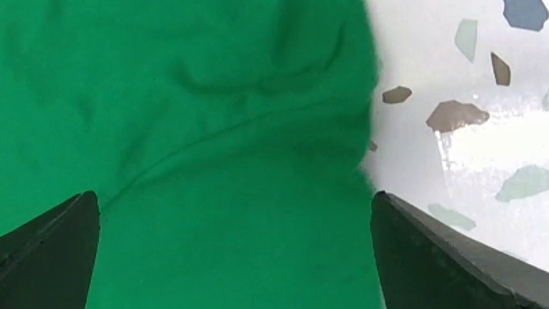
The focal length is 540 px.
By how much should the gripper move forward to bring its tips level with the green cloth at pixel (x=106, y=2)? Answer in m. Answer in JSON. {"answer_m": 0.099}
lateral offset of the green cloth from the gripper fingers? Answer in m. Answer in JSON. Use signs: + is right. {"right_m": -0.052}
